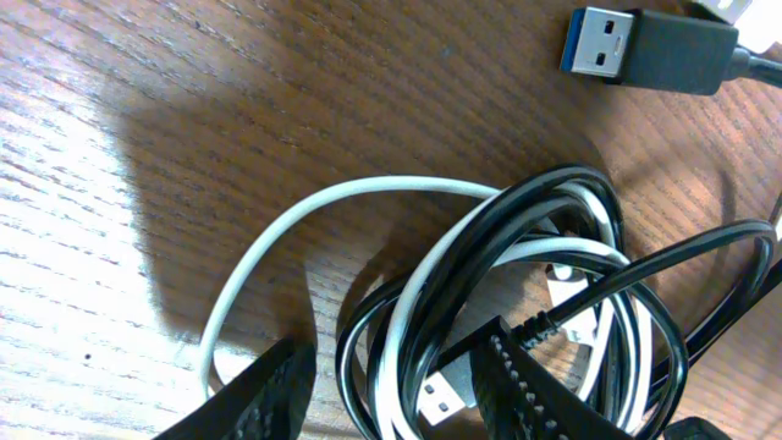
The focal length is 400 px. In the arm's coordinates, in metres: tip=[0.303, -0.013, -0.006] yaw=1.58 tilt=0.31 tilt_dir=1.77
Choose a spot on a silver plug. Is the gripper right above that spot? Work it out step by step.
Silver plug: pixel (442, 397)
Going straight down, the gripper lands at: (390, 361)
Gap right in the picture ≈ 0.014 m
Gap up in the picture ≈ -0.014 m
Picture right, in the arm's axes = (cos(yaw), sin(yaw)) = (cos(1.58), sin(1.58)) = (-0.009, 1.000)
Picture up, in the arm's axes = (-sin(yaw), cos(yaw)) = (-1.000, -0.009)
Move = gap right × picture right + gap up × picture up = 0.014 × (-0.009, 1.000) + (-0.014) × (-1.000, -0.009) = (0.014, 0.014) m
Target = tip + move = (0.303, -0.013) + (0.014, 0.014) = (0.317, 0.001) m
Length of the move = √(0.014² + 0.014²) = 0.01980 m
Lined up (within 0.02 m)? 0.01980 < 0.02, so yes
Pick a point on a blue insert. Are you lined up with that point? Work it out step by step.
Blue insert: pixel (572, 37)
Going straight down, the gripper lands at: (390, 361)
Gap right in the picture ≈ 0.040 m
Gap up in the picture ≈ 0.072 m
Picture right, in the arm's axes = (cos(yaw), sin(yaw)) = (cos(1.58), sin(1.58)) = (-0.009, 1.000)
Picture up, in the arm's axes = (-sin(yaw), cos(yaw)) = (-1.000, -0.009)
Move = gap right × picture right + gap up × picture up = 0.040 × (-0.009, 1.000) + 0.072 × (-1.000, -0.009) = (-0.072, 0.039) m
Target = tip + move = (0.303, -0.013) + (-0.072, 0.039) = (0.231, 0.026) m
Length of the move = √((-0.072)² + 0.039²) = 0.082 m
Lined up (within 0.02 m)? 0.082 ≥ 0.02, so no
